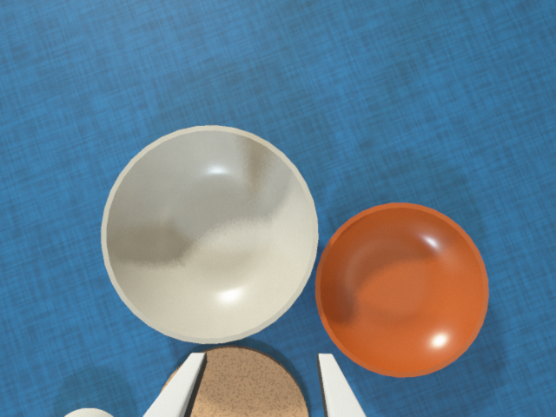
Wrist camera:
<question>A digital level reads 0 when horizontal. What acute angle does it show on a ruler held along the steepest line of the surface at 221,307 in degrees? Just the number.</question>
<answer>46</answer>
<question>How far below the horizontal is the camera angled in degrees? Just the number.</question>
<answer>87</answer>
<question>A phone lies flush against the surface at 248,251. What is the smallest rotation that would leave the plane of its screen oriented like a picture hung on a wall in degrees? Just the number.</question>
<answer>90</answer>
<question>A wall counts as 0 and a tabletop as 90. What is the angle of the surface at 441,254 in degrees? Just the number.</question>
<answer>52</answer>
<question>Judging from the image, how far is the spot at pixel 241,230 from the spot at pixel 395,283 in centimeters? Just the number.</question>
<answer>11</answer>
